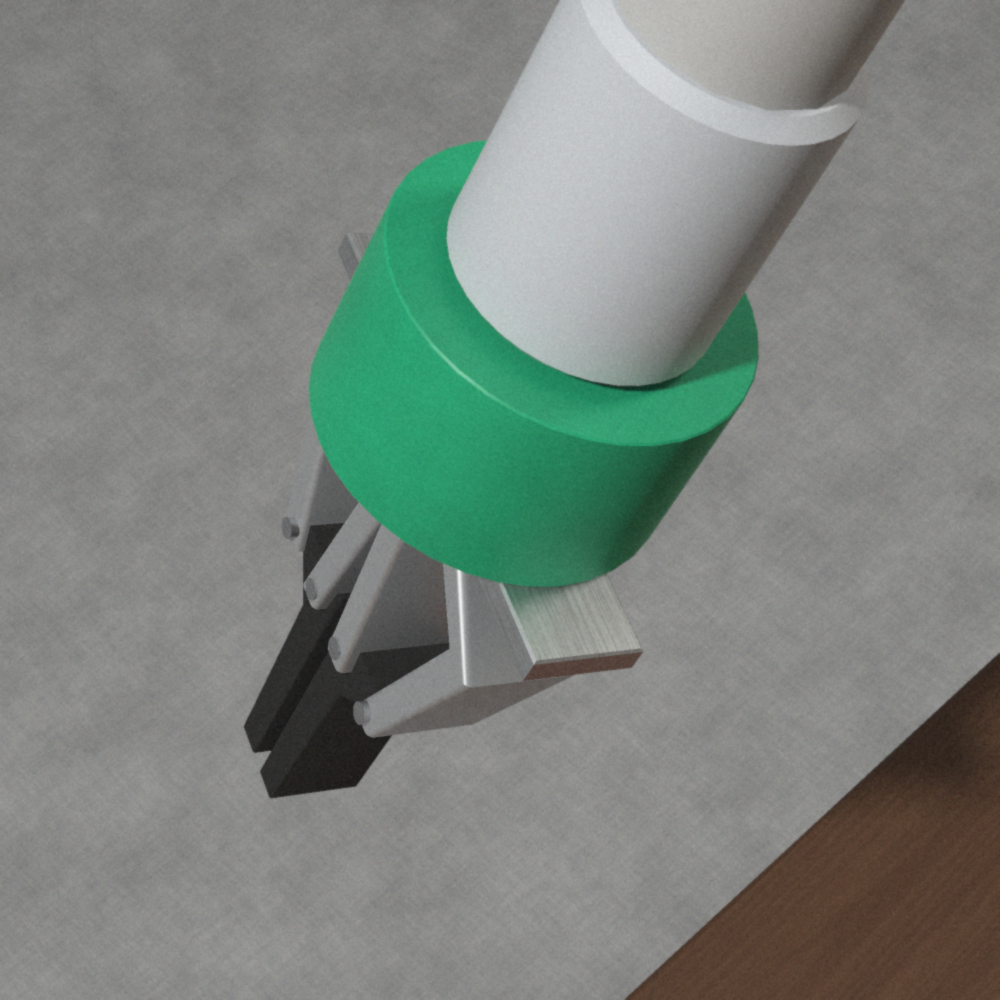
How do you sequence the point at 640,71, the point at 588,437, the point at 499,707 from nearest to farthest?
1. the point at 640,71
2. the point at 588,437
3. the point at 499,707

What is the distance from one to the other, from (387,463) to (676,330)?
0.183 ft

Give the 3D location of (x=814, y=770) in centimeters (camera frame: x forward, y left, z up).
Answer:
(169.7, -21.0, -18.0)

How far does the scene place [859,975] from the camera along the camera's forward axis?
2.199 ft

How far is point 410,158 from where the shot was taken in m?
2.068

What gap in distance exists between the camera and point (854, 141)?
2.029 metres

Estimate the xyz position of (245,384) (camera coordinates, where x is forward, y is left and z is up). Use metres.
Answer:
(1.944, 0.194, 0.088)

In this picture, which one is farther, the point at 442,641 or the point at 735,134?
the point at 442,641

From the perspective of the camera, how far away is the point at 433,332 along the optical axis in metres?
0.414

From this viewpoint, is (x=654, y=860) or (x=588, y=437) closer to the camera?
(x=588, y=437)

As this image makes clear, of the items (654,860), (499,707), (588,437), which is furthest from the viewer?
(654,860)

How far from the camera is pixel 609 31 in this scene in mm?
378

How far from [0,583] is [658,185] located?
152.6 centimetres

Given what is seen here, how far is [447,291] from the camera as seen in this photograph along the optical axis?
0.421m

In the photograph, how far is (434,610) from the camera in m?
0.490

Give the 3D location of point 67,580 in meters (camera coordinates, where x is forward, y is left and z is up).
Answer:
(1.852, 0.315, -0.059)

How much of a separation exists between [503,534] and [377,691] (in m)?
0.068

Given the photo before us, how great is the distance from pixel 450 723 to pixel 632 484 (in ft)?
0.280

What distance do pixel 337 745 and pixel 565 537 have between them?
0.352 feet

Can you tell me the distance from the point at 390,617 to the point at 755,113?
0.483 feet

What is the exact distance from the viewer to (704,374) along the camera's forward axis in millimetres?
432

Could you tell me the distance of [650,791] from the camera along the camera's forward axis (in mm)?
1700

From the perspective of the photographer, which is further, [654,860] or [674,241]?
[654,860]
